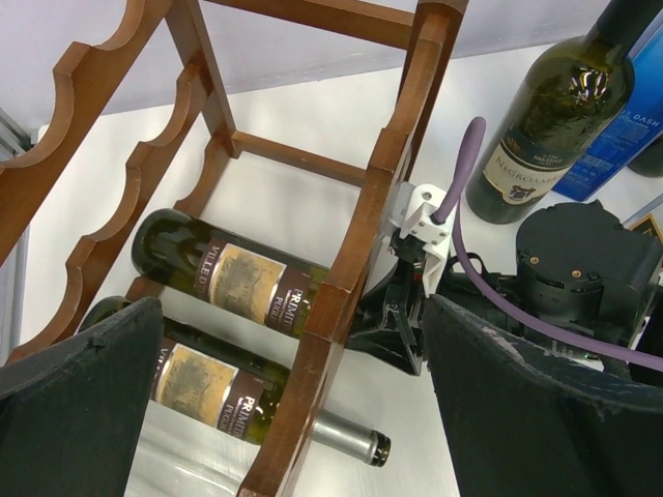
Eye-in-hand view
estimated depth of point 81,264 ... 313 millimeters.
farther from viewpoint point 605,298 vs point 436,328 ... Point 605,298.
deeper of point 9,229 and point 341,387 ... Point 341,387.
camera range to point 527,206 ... 474 millimeters.
